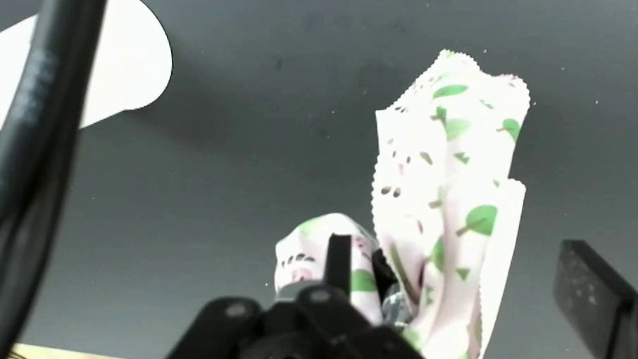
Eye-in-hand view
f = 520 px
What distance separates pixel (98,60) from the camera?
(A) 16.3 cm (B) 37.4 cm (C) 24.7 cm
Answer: B
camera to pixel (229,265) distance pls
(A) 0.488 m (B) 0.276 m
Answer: A
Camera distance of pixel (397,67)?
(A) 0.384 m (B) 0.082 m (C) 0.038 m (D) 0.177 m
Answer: A
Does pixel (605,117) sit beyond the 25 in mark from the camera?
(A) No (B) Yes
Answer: A
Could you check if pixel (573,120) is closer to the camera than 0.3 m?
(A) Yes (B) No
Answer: B
